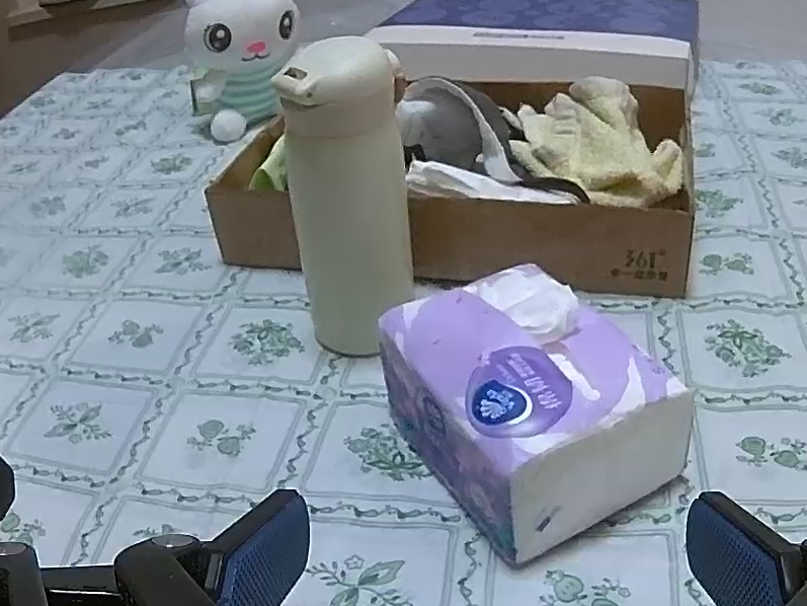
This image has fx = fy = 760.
To grab the purple soft tissue pack from the side while staying clear of the white plush rabbit, approach from its left or right side, camera's view?
Answer: right
If the photo were rotated 180 degrees, which side of the purple soft tissue pack would the white plush rabbit be on, right or left?
Answer: right
Was the camera aimed too far left to have the cardboard box near (x=598, y=249) centred?
Answer: yes
Scanning upward from the bottom edge of the image, which of the purple soft tissue pack or the white plush rabbit do you hit first?
Answer: the purple soft tissue pack
